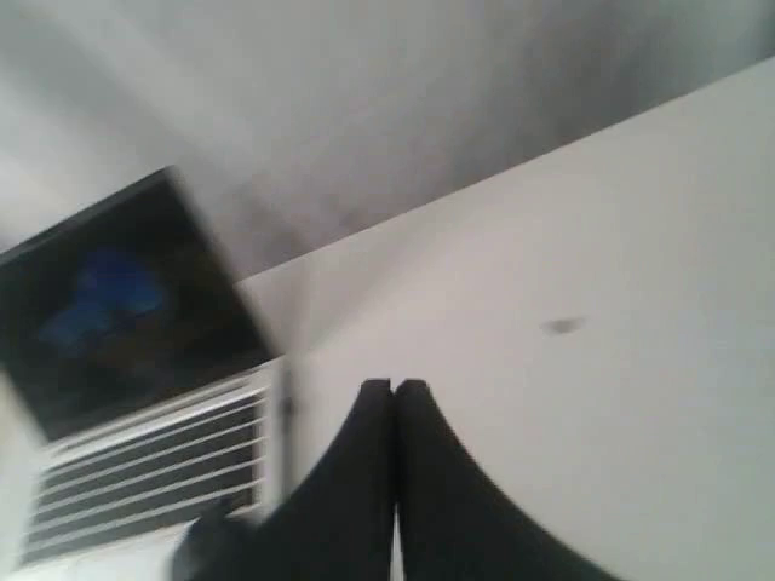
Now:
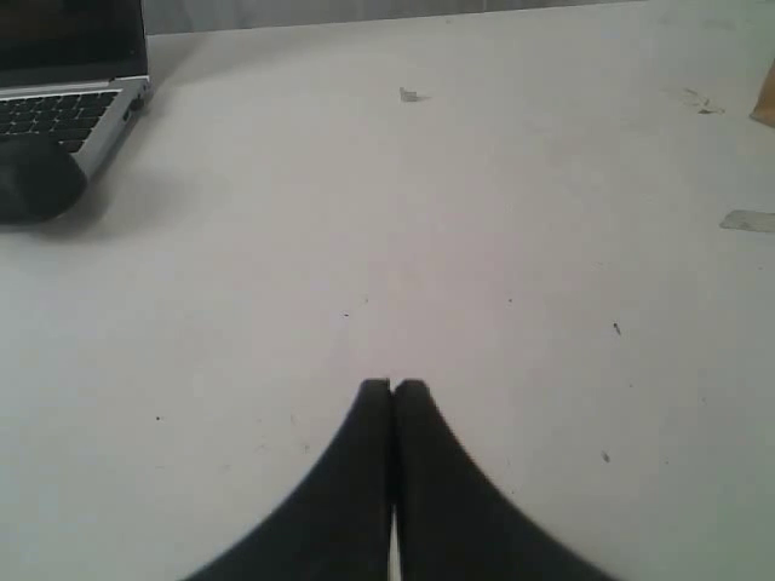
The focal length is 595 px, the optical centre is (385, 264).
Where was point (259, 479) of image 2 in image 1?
out of view
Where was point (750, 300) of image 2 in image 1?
out of view
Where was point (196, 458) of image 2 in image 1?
out of view
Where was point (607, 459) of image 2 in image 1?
out of view
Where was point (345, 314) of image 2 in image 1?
out of view
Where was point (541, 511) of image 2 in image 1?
out of view
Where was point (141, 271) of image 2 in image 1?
out of view
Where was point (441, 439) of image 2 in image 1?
on the gripper
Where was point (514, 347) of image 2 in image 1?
out of view
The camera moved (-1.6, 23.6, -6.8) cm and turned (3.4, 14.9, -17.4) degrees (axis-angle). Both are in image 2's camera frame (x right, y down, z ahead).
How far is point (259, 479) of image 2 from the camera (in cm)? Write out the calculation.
Match in image 1: out of view, so can't triangulate
Depth ≈ 25.8 cm
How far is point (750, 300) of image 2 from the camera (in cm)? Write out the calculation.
Match in image 1: out of view, so can't triangulate
Depth ≈ 31.5 cm
